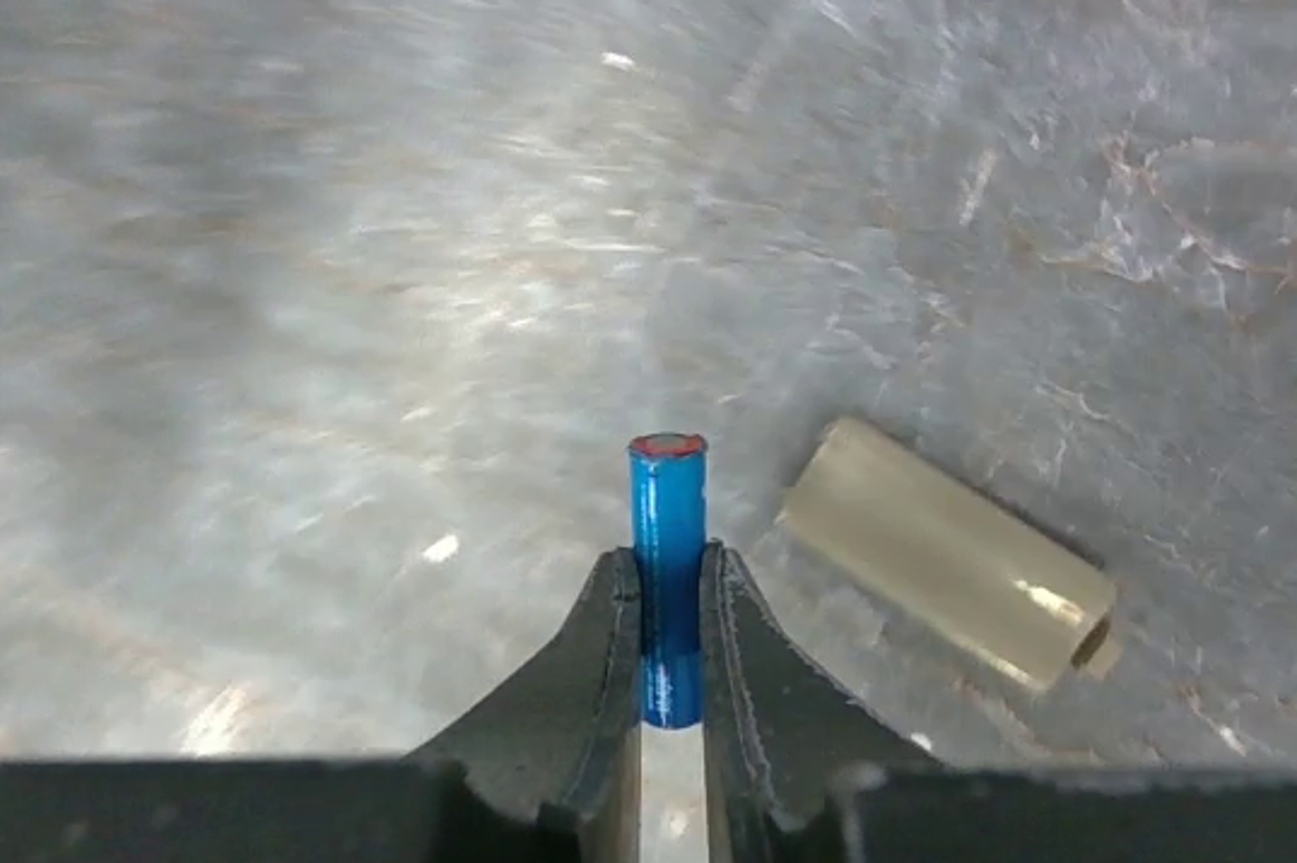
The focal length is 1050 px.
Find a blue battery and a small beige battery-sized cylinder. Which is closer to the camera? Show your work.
Blue battery: pixel (664, 454), depth ≈ 13.4 cm
Small beige battery-sized cylinder: pixel (919, 538), depth ≈ 18.4 cm
Comparison: 13.4 < 18.4
Answer: blue battery
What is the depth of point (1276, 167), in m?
0.166
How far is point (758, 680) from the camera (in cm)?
9.5
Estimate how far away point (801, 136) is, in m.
0.178
